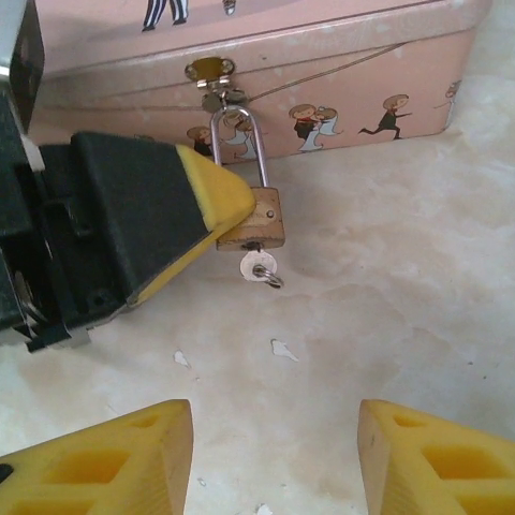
> Sliding the camera sideways to centre the tin at (358, 64), which way should it move, right or left?
Right
> Should a planner that only sees the right half of the picture be able to grasp the tin at (358, 64)?
Yes
